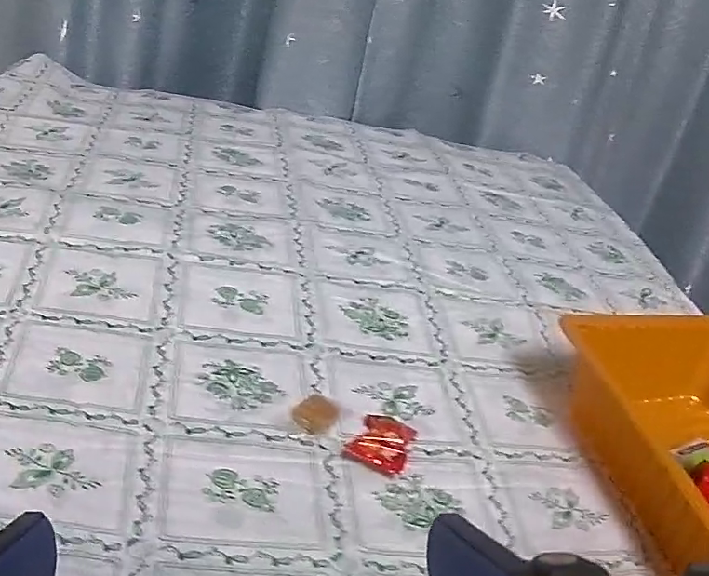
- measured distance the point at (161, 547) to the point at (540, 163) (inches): 31.5
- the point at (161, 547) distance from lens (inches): 12.2
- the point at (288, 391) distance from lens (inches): 17.1
